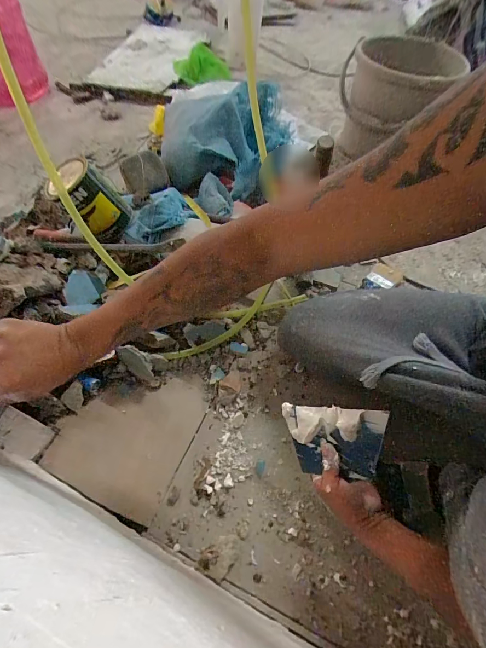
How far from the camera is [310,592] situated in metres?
0.430

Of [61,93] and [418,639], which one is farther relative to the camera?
[61,93]

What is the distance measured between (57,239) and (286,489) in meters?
0.651

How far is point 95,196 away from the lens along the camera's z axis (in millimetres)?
608

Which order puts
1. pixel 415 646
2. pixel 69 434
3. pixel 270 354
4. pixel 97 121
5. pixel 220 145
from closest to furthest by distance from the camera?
pixel 415 646
pixel 69 434
pixel 270 354
pixel 220 145
pixel 97 121

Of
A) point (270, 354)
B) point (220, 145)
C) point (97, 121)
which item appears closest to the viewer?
point (270, 354)

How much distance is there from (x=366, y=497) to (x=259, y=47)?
1.562 metres

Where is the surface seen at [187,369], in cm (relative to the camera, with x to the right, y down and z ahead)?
(-10.0, 8.2, 58.0)

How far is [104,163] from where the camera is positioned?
2.913 ft

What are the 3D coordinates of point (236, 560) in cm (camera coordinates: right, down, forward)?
(-0.9, 32.7, 44.2)

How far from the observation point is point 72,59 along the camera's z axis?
1.171 meters

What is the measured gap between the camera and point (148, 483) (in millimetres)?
490

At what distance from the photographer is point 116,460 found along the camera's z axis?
1.654 ft

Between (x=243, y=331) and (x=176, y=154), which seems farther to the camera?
(x=176, y=154)

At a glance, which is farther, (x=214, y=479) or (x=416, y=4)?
(x=416, y=4)

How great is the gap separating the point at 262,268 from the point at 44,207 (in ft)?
2.050

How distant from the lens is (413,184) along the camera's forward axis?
0.704ft

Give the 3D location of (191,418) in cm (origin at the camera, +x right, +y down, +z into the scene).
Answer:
(-8.8, 16.2, 54.8)

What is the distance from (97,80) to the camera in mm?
1058

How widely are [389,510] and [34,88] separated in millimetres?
1497

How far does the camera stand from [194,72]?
1.142m

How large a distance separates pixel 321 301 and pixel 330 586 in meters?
0.407

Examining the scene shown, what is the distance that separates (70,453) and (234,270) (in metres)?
0.407
